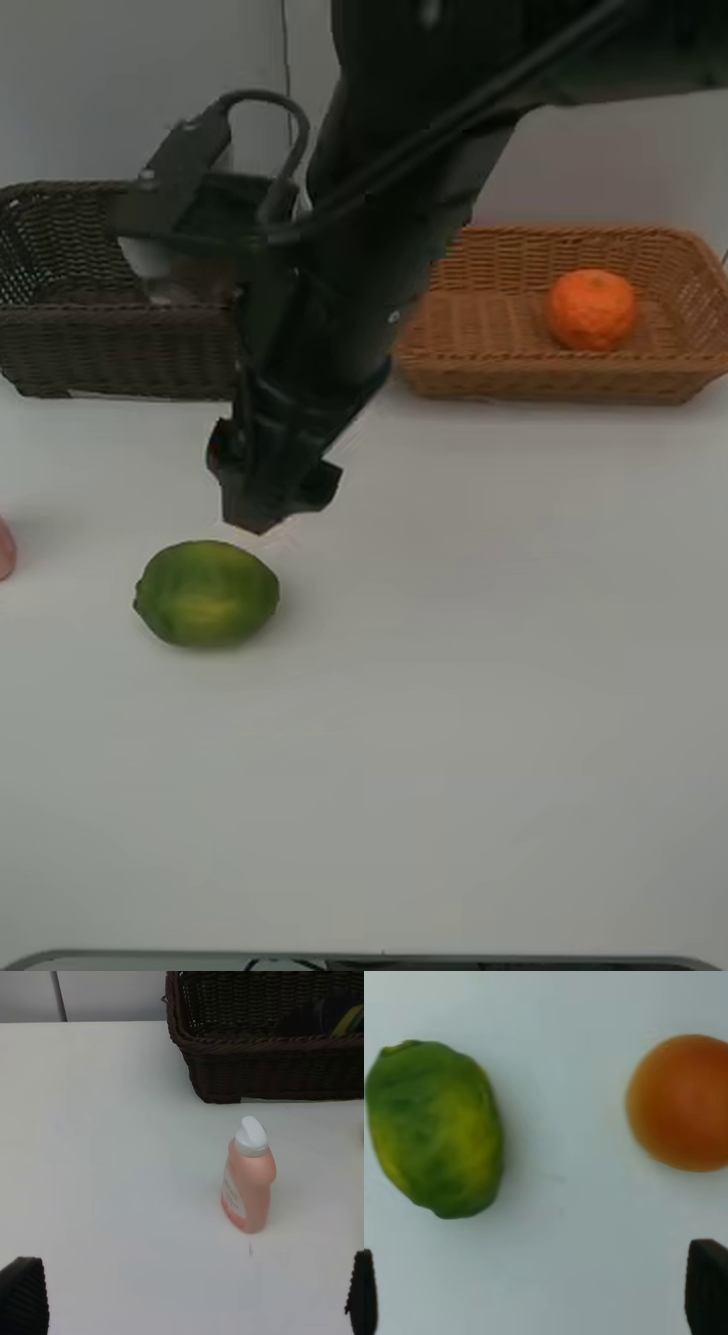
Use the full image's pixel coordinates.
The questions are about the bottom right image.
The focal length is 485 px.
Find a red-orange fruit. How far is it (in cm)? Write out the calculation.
Pixel: (696, 1103)
Endpoints: (675, 1168), (718, 1039)
Apparent span = √((718 − 675)² + (1168 − 1039)²) = 136 px
Physical span ≈ 6.4 cm
Depth = focal length × physical span / apparent span = 485 × 6.4 / 136 = 22.8 cm
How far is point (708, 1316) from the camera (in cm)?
10.7
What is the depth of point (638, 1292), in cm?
27.6
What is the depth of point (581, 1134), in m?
0.271
